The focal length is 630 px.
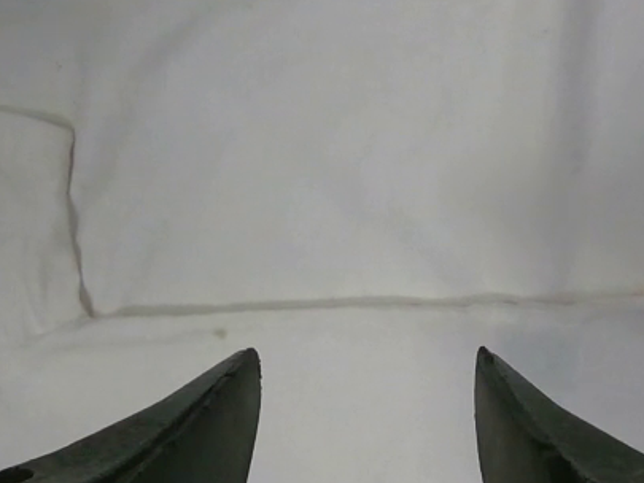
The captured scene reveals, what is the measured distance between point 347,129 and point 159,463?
0.176 m

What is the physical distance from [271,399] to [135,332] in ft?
0.240

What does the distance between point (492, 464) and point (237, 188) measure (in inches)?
7.02

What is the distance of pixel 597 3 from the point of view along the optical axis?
205 mm

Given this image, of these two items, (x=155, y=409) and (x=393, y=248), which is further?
(x=393, y=248)

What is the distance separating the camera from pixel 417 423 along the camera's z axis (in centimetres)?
25.5

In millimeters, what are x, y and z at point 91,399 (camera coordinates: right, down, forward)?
(-115, 80, 319)

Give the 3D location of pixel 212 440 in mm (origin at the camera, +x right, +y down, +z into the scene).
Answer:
(-19, 35, 110)

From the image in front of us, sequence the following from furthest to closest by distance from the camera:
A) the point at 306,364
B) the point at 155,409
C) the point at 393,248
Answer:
1. the point at 306,364
2. the point at 393,248
3. the point at 155,409

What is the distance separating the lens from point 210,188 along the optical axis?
0.270m

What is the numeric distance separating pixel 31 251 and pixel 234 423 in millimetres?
229

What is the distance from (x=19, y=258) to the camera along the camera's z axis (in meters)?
0.319

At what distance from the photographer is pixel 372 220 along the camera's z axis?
9.66 inches

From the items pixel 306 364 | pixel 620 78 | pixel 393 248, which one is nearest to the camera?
pixel 620 78

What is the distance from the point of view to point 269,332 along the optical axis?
274mm

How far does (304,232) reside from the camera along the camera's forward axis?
0.845ft

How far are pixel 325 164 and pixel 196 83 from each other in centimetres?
6.4

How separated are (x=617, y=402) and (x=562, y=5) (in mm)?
145

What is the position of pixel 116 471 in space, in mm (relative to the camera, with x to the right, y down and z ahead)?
(-26, 29, 79)

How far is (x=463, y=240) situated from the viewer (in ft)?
0.766

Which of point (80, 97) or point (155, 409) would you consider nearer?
point (155, 409)

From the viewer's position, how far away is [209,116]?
265 millimetres

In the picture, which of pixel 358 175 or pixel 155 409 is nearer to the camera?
pixel 155 409
